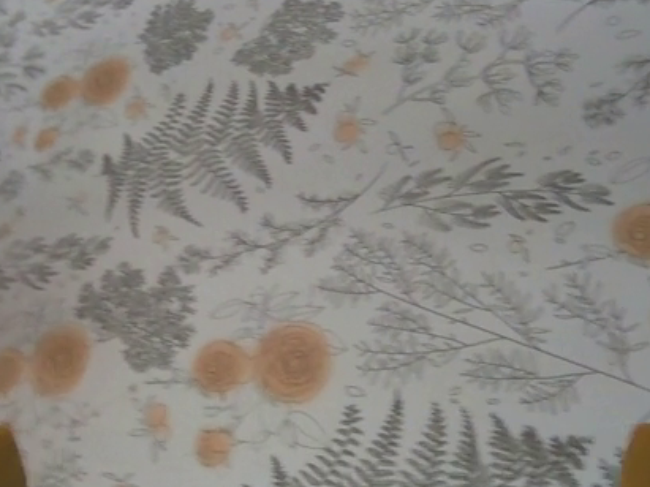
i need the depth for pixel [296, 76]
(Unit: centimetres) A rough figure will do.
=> Its depth is about 37 cm.
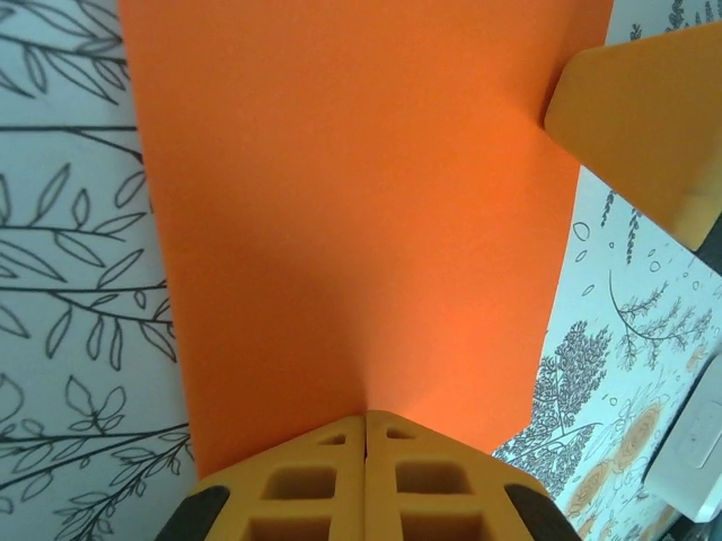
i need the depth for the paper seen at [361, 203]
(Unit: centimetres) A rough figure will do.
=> Its depth is about 7 cm.
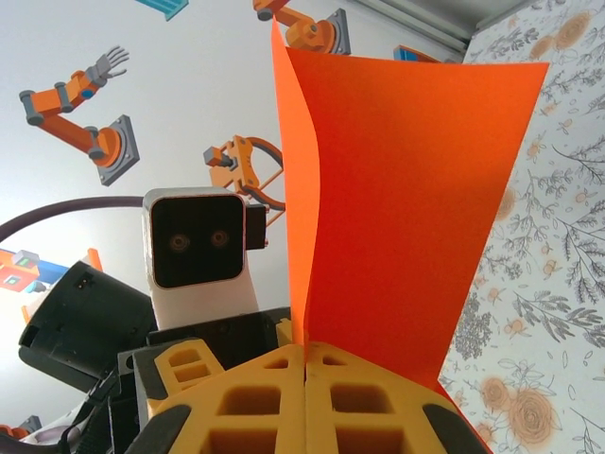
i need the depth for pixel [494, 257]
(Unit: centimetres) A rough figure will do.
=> Its depth is about 41 cm.
